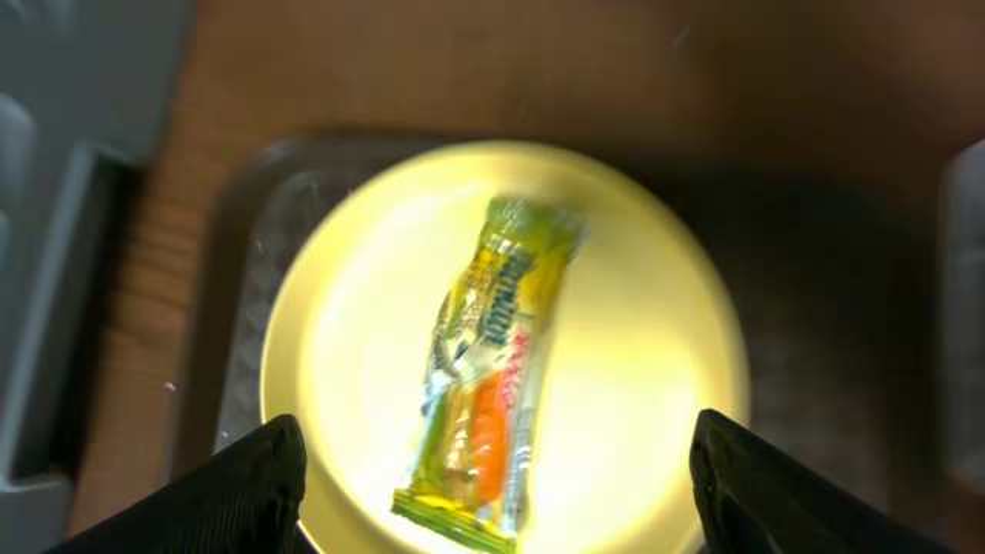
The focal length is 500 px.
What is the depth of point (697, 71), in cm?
22.1
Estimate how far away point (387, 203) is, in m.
0.211
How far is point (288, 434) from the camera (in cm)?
8.9
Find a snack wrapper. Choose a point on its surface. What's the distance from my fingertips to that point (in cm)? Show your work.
Where the fingertips would meet: pixel (486, 458), depth ≈ 9.5 cm
Snack wrapper: pixel (459, 494), depth ≈ 19.7 cm
Forward = object depth − fingertip depth = 19.7 − 9.5 = 10.2 cm
Right of the fingertips ≈ -1.1 cm
Down from the fingertips ≈ 5.2 cm
Straight-line distance = √(forward² + right² + down²) = √(10.2² + (-1.1)² + 5.2²) = 11.5 cm
